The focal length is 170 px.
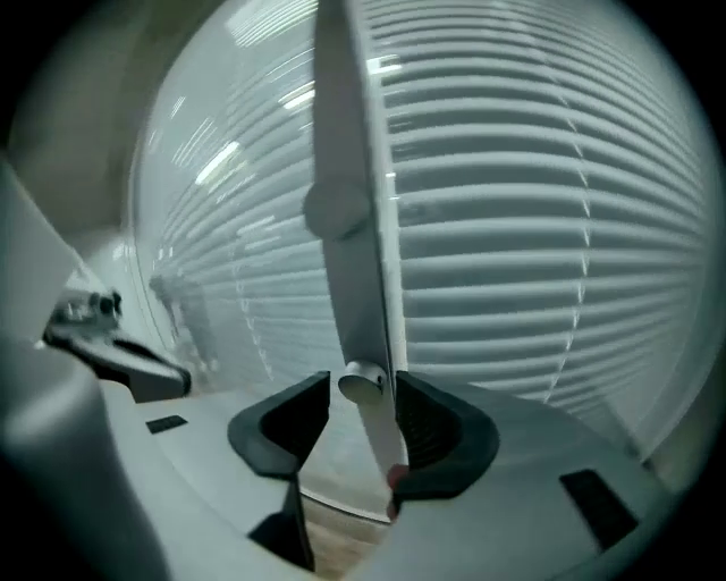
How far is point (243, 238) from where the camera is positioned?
17.8 centimetres

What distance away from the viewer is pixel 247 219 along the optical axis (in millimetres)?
167

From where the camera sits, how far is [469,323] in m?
0.106

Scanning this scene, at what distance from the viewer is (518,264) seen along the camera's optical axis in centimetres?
9.0

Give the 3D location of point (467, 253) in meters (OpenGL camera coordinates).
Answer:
(0.067, 0.021, -0.096)

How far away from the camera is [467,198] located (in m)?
0.086

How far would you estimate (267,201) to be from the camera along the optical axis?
5.90 inches

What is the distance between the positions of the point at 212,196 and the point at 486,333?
0.355 metres

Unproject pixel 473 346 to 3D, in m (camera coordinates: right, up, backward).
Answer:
(0.082, -0.043, -0.108)

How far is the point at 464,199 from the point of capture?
0.087 meters

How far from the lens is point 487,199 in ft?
0.267

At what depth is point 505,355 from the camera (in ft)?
0.343

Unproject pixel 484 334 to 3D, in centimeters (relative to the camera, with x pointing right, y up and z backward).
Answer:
(8.9, -3.3, -10.4)
